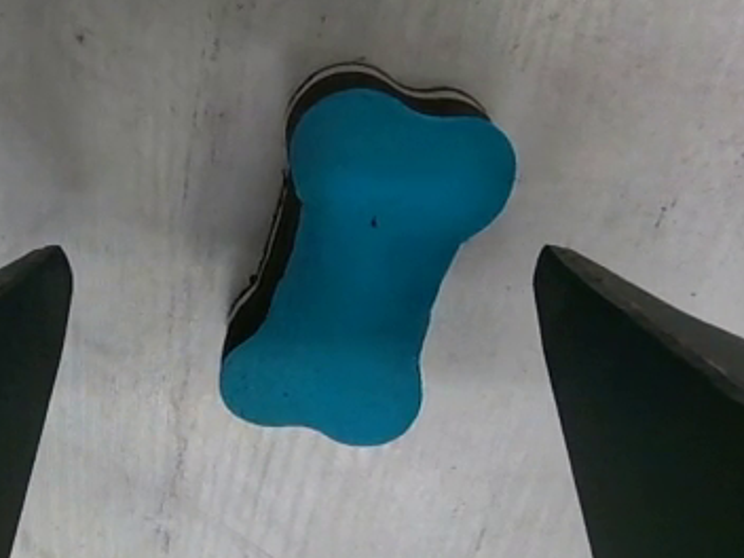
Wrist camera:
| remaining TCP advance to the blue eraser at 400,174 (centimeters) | 0.8 |
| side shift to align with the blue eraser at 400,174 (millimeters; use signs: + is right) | 17 |
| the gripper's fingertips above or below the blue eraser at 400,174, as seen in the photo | below |
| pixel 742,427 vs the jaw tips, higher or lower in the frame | lower |
